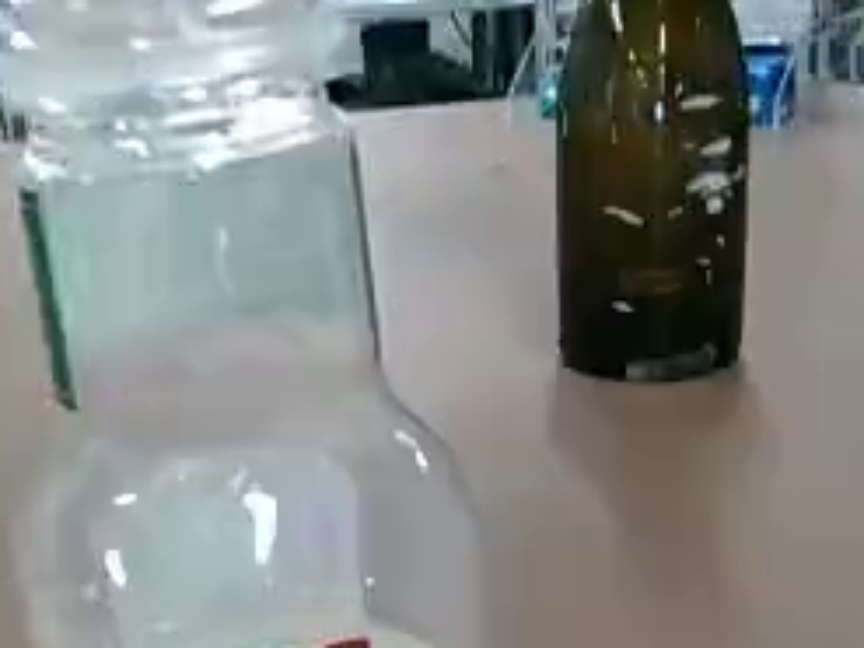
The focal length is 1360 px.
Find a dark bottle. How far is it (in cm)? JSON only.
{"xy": [652, 117], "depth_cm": 58.2}
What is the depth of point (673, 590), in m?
0.43
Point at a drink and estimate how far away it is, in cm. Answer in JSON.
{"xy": [246, 537], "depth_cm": 15.5}
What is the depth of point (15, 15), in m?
0.15
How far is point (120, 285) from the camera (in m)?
0.15
